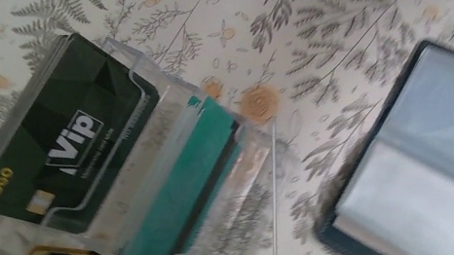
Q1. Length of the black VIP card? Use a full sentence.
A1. The physical length of the black VIP card comes to roughly 0.086 metres.

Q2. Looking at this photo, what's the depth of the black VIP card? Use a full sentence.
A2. From the viewpoint of this photo, the black VIP card is 0.176 metres away.

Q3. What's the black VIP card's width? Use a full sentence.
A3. In reality, the black VIP card is 0.055 metres wide.

